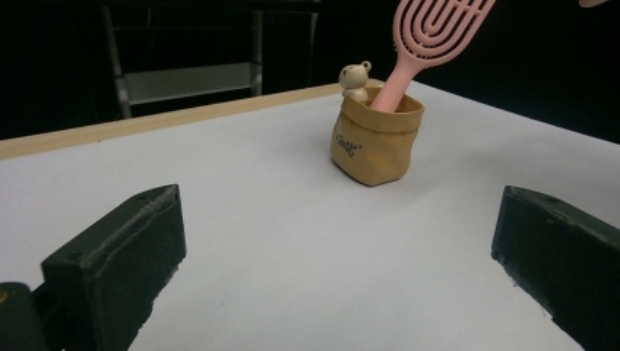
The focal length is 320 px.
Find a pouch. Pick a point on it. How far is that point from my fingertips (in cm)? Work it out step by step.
Where the fingertips would meet: at (336, 196), depth: about 11.4 cm
Pouch: at (373, 135), depth: about 28.2 cm
Forward = object depth - fingertip depth = 28.2 - 11.4 = 16.8 cm
Right of the fingertips: about 4.7 cm
Down from the fingertips: about -4.3 cm
Total distance = sqrt(forward^2 + right^2 + down^2) = sqrt(16.8^2 + 4.7^2 + (-4.3)^2) = 18.0 cm
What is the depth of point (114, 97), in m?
1.46
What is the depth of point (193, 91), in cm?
174.8
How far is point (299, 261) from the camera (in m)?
0.22
